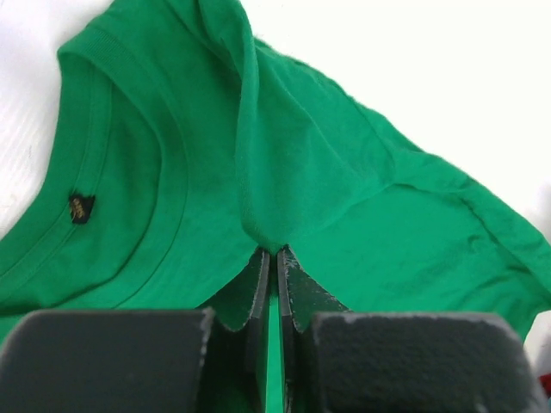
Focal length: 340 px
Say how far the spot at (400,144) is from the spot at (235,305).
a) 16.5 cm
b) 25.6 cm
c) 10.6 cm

b

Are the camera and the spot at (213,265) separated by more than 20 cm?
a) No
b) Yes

b

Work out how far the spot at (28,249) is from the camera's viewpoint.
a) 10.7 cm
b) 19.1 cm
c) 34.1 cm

b

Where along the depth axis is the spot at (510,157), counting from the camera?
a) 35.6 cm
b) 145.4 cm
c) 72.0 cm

a

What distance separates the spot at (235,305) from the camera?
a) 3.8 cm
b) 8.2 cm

b

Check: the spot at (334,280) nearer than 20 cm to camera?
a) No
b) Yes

a

